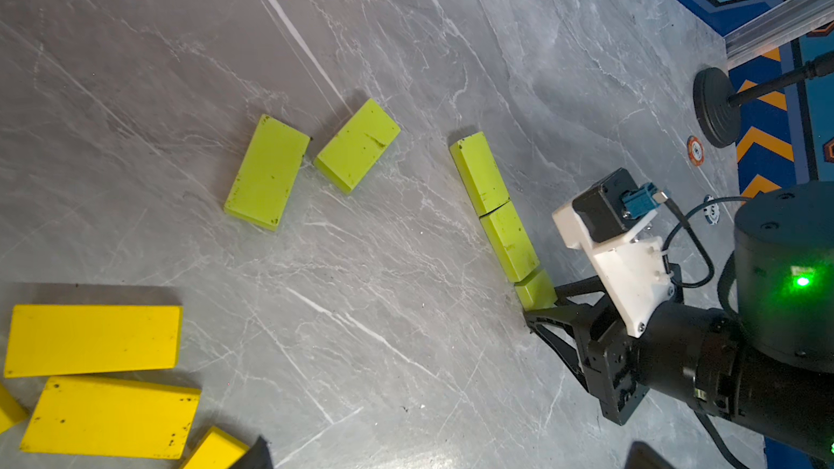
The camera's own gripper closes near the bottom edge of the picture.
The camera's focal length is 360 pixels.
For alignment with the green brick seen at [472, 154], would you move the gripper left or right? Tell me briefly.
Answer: From what I can see, right.
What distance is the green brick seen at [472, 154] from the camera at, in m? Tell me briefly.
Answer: Approximately 0.297 m.
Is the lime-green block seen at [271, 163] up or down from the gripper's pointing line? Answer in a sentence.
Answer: Go up.
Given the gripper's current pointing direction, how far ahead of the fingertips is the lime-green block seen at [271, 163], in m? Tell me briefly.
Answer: 0.157 m more.
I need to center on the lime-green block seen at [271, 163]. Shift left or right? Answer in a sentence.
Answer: That's left.
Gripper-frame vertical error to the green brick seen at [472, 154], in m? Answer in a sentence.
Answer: You'd move 0.025 m up.
